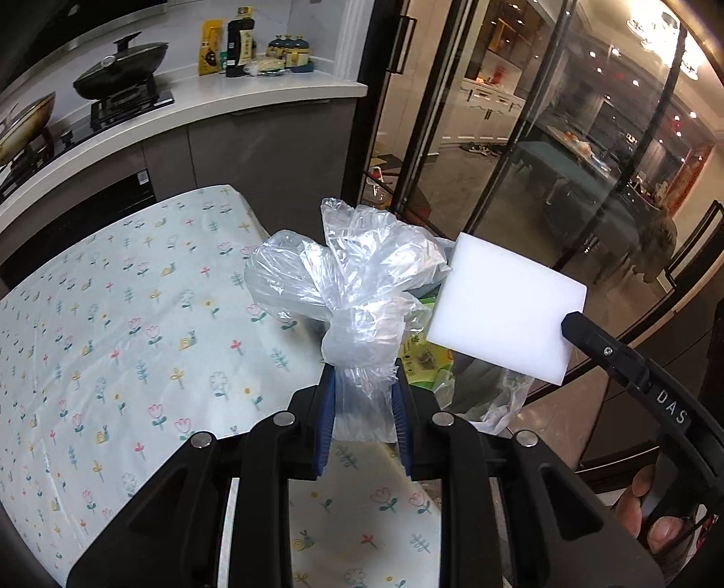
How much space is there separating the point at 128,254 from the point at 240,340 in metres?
0.211

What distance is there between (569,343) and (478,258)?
85 mm

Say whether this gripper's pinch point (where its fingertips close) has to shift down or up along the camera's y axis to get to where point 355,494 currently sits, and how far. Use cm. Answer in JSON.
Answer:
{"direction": "down", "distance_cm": 11.6}

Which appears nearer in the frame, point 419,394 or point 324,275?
point 419,394

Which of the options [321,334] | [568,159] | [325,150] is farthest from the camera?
[325,150]

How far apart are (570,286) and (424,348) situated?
0.187m

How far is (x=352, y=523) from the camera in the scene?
156mm

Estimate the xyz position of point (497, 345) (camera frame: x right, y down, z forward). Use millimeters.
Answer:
(77, 30, 144)

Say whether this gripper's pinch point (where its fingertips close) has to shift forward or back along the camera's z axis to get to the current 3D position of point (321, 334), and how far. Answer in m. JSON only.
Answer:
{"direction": "forward", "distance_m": 0.121}

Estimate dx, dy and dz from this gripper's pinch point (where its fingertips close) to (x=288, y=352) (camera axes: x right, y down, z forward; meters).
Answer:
(-0.064, 0.015, 0.101)

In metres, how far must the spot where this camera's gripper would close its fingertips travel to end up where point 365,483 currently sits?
0.119

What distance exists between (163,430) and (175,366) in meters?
0.060

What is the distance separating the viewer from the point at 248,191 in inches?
29.12

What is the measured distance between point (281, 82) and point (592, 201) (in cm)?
83.7

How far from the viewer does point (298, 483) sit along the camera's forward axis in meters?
0.168

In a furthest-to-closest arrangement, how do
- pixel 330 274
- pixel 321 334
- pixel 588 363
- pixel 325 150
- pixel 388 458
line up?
pixel 325 150 > pixel 588 363 > pixel 321 334 > pixel 388 458 > pixel 330 274

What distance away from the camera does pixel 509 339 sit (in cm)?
14.4

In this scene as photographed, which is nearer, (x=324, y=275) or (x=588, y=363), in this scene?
(x=324, y=275)

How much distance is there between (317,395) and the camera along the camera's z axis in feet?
0.300

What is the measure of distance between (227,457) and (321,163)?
92.0cm

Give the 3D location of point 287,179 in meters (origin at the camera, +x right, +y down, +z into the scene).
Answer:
(-0.237, -0.359, 0.803)

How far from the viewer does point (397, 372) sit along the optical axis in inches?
4.21

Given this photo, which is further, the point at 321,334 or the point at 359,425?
the point at 321,334

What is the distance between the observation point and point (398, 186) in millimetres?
819

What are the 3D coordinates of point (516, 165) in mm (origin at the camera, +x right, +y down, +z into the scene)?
(358, -299, 529)

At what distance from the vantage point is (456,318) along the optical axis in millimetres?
151

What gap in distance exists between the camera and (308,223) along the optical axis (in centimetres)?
103.4
